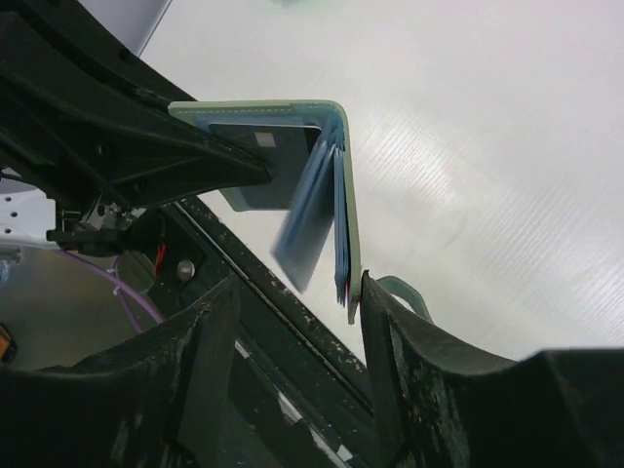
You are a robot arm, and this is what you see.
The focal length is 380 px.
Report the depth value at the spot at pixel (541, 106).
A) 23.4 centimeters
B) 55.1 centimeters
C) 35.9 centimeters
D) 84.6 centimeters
C

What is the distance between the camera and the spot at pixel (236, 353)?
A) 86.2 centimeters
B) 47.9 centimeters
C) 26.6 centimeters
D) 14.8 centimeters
B

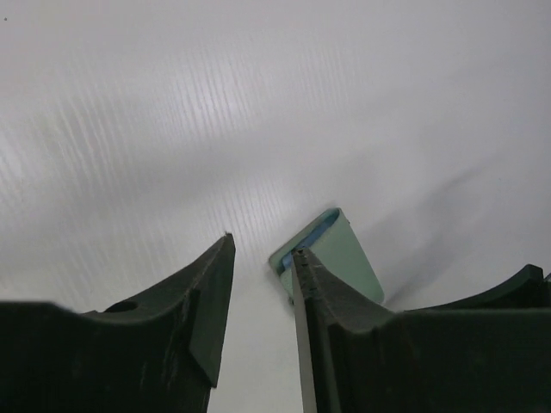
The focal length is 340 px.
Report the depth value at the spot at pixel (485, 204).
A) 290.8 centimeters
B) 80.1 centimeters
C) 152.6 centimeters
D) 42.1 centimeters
D

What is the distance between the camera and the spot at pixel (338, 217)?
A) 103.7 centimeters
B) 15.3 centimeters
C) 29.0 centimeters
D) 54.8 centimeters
C

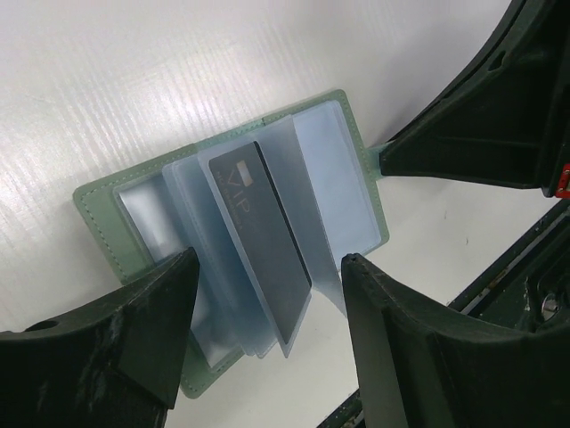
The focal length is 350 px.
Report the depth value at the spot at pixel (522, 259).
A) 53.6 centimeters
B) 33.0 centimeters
B

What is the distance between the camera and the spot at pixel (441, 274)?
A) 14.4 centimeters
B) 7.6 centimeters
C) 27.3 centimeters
C

